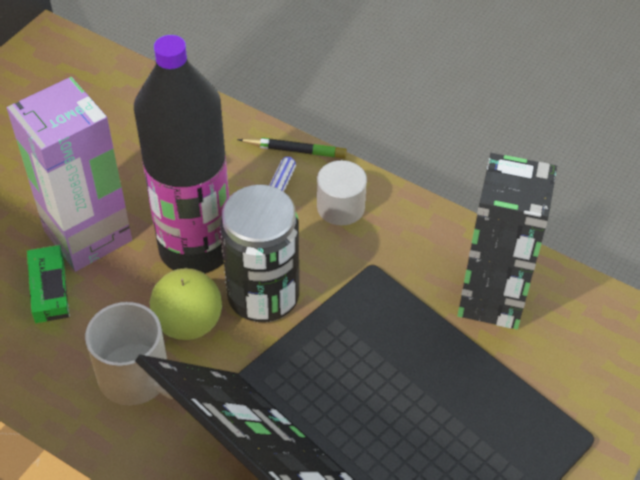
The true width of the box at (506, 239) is 68 millimeters.
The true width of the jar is 78 millimeters.
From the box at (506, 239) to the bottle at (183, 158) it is 335 millimeters.
